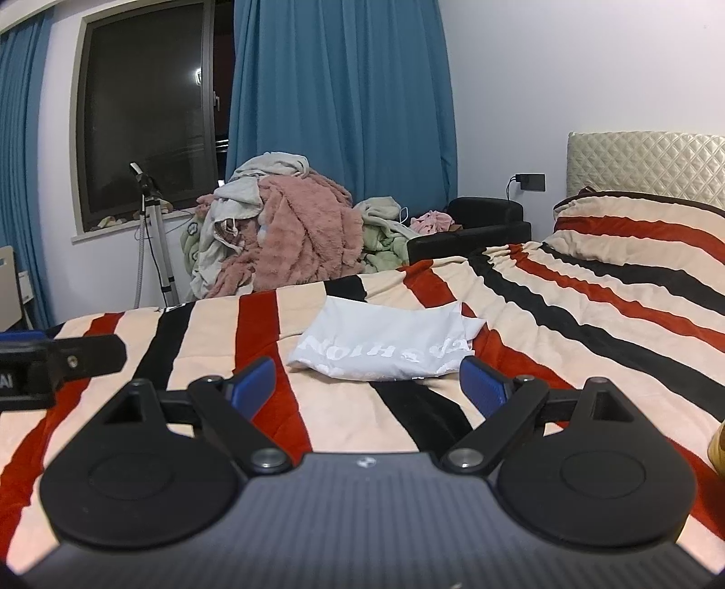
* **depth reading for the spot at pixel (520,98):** 4.7 feet
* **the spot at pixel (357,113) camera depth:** 5.8 feet
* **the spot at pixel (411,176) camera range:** 6.6 feet
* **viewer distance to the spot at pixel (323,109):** 5.6 feet
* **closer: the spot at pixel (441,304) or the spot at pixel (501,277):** the spot at pixel (441,304)
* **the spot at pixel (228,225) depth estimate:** 4.1 feet
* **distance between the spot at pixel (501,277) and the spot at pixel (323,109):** 4.7 feet
